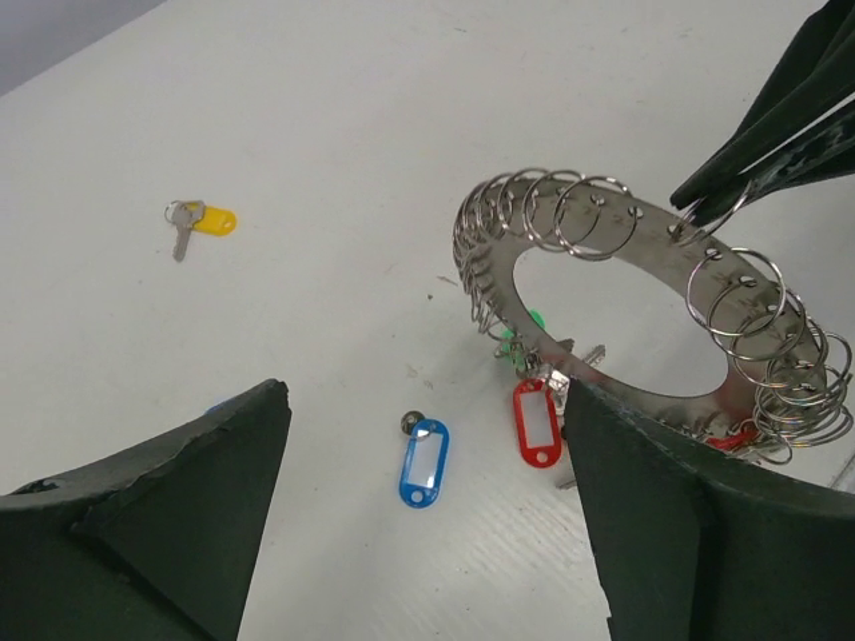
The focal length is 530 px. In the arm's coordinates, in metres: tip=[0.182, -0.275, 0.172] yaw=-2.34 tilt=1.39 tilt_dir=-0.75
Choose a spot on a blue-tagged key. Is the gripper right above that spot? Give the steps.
Blue-tagged key: pixel (422, 470)
Where the gripper would land: (454, 498)
Error right in the picture ~ -0.017 m
Error up in the picture ~ 0.014 m
Picture right, in the arm's axes = (cos(yaw), sin(yaw)) = (cos(-2.34), sin(-2.34)) = (-0.696, -0.718)
Picture up, in the arm's axes = (-sin(yaw), cos(yaw)) = (0.718, -0.696)
Move = error right * picture right + error up * picture up = -0.017 * (-0.696, -0.718) + 0.014 * (0.718, -0.696) = (0.022, 0.002) m
Target = tip + move = (0.182, -0.275) + (0.022, 0.002) = (0.204, -0.273) m
Distance to move = sqrt(0.022**2 + 0.002**2) = 0.022 m
Lined up (within 0.02 m)? 0.022 >= 0.02, so no
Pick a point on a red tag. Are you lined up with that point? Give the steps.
Red tag: pixel (539, 433)
Where the gripper would land: (454, 498)
Error right in the picture ~ 0.049 m
Error up in the picture ~ 0.035 m
Picture right, in the arm's axes = (cos(yaw), sin(yaw)) = (cos(-2.34), sin(-2.34)) = (-0.696, -0.718)
Picture up, in the arm's axes = (-sin(yaw), cos(yaw)) = (0.718, -0.696)
Move = error right * picture right + error up * picture up = 0.049 * (-0.696, -0.718) + 0.035 * (0.718, -0.696) = (-0.009, -0.060) m
Target = tip + move = (0.182, -0.275) + (-0.009, -0.060) = (0.173, -0.335) m
Distance to move = sqrt((-0.009)**2 + (-0.060)**2) = 0.061 m
Lined up (within 0.02 m)? 0.061 >= 0.02, so no
